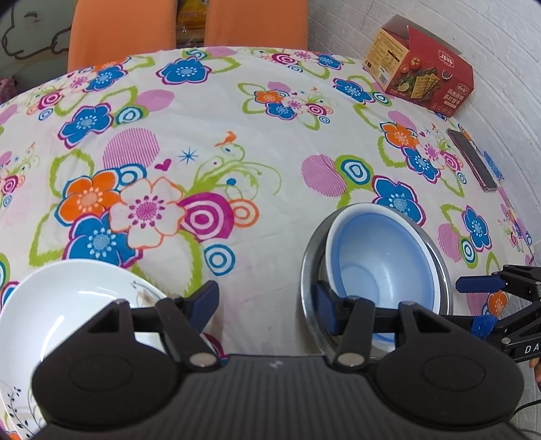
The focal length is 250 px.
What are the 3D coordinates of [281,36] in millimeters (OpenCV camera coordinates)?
(9, -672, 718)

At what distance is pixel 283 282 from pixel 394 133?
304mm

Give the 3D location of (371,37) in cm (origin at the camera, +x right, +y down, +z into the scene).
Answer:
(31.2, -63.6, 63.9)

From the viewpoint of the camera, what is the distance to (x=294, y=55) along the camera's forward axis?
1.353 ft

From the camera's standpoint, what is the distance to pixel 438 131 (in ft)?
1.369

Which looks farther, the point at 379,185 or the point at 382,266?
the point at 379,185

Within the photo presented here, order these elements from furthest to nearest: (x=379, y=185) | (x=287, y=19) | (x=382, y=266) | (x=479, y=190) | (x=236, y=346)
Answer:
(x=287, y=19), (x=479, y=190), (x=379, y=185), (x=382, y=266), (x=236, y=346)

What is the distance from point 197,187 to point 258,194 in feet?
0.186

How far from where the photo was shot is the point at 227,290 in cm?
18.5

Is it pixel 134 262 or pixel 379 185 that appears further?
pixel 379 185

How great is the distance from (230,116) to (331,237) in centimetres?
20.0

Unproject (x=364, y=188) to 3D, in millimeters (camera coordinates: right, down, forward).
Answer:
(97, -41, 274)

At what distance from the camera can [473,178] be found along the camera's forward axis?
377 millimetres

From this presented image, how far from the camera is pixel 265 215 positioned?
226mm

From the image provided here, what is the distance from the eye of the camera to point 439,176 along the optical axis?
33.6 cm

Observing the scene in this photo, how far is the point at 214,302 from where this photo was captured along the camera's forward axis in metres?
0.137

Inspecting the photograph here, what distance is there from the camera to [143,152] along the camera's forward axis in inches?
8.83

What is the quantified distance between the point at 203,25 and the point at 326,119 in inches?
38.13

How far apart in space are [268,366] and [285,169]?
221 millimetres

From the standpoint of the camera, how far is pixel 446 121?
18.27 inches

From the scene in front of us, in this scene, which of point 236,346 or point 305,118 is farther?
point 305,118

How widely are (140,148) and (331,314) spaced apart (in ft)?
0.780

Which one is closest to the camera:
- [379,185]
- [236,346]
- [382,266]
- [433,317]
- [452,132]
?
[433,317]
